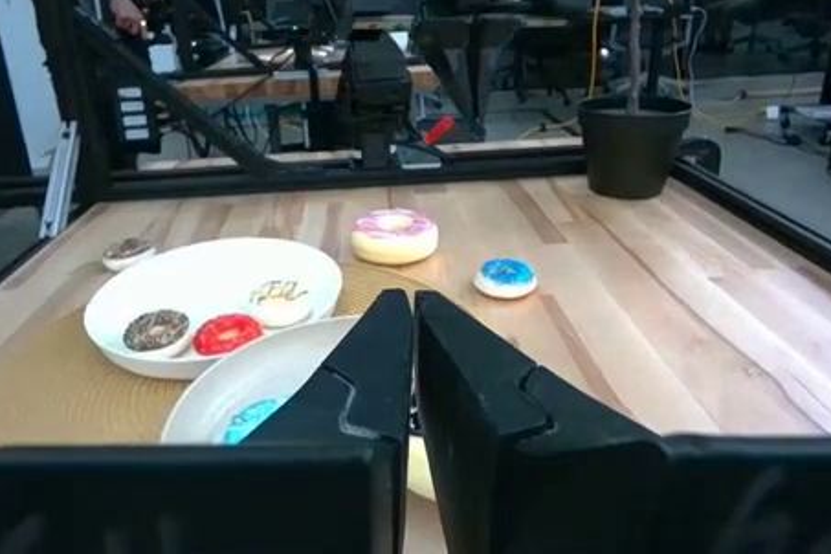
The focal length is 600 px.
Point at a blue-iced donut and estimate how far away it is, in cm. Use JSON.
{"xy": [507, 281], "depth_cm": 47.6}
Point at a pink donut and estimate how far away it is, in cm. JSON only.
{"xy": [397, 222], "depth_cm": 57.1}
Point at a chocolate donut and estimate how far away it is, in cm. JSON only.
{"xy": [156, 331], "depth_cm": 42.1}
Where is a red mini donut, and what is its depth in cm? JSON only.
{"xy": [230, 331], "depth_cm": 40.8}
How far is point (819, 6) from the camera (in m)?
4.191
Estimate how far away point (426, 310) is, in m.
0.094
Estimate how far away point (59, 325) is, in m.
0.468
